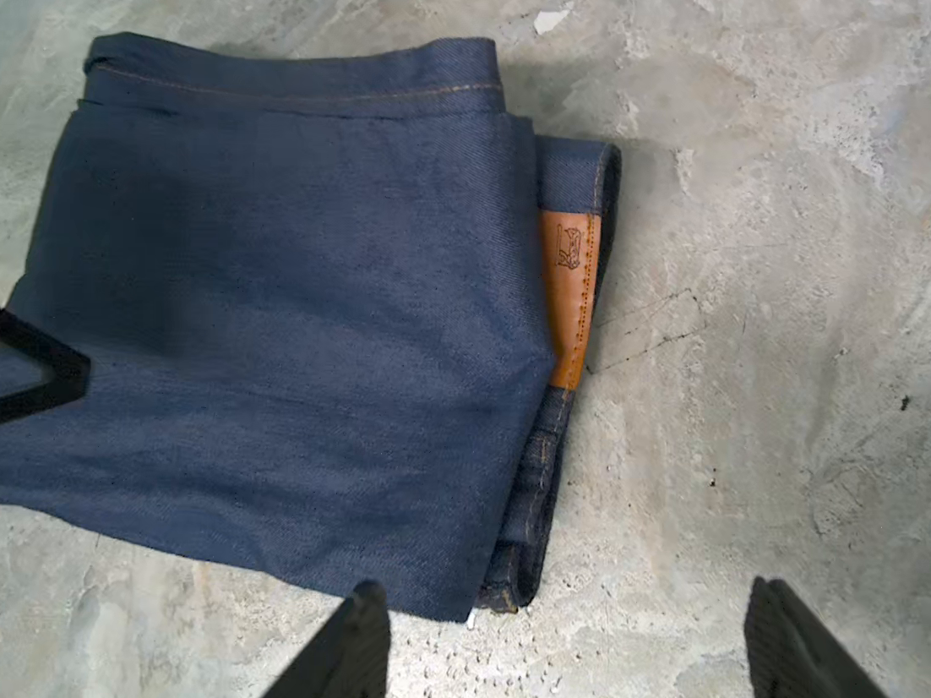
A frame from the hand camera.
Seen from the wrist camera, the trousers at (x=294, y=314) is offset from the fingertips by 0.125 meters left.
The approach-axis offset between the TCP and the trousers at (x=294, y=314) is 0.176 meters.
